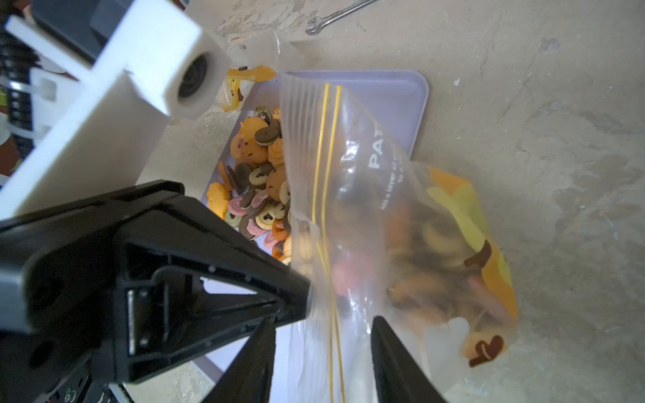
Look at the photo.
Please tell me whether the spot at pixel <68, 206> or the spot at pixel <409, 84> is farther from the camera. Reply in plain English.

Of the spot at pixel <68, 206> and the spot at pixel <409, 84>, the camera is farther from the spot at pixel <409, 84>.

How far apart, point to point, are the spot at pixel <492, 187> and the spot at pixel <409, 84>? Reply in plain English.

Between the spot at pixel <492, 187> and the spot at pixel <409, 84>, the distance is 14.3 cm.

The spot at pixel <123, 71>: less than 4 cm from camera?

No.

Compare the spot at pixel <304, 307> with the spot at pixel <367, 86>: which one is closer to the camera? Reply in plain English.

Between the spot at pixel <304, 307> and the spot at pixel <367, 86>, the one more in the foreground is the spot at pixel <304, 307>.

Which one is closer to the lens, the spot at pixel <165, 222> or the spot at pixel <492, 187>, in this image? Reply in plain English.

Weighing the spot at pixel <165, 222> against the spot at pixel <492, 187> for camera distance, the nearer is the spot at pixel <165, 222>.

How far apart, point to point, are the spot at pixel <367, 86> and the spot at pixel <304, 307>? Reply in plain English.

The vector from the spot at pixel <367, 86> to the spot at pixel <304, 307> has a length of 27.0 cm.

